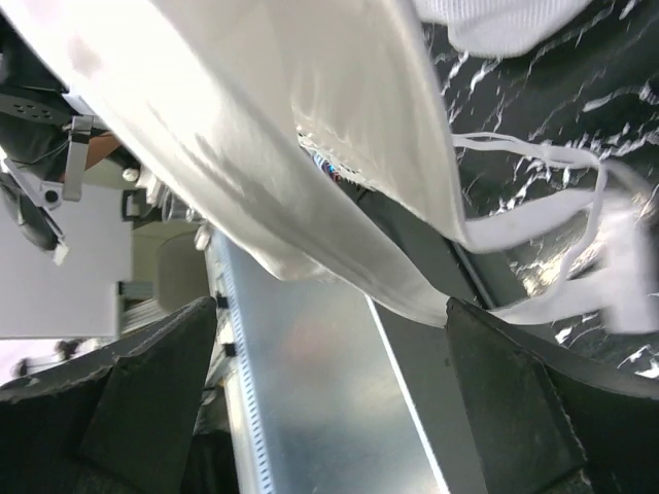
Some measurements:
depth separation the point at 152,351 to the point at 18,279 ... 191 cm
farther from lens, the point at 496,63 or the point at 218,160 ... The point at 496,63
Euclidean distance the point at 21,319 to the point at 218,160 ... 243 cm
deeper of the point at 150,278 and the point at 21,319 ... The point at 150,278
the point at 499,69 depth from viewpoint ... 37 cm
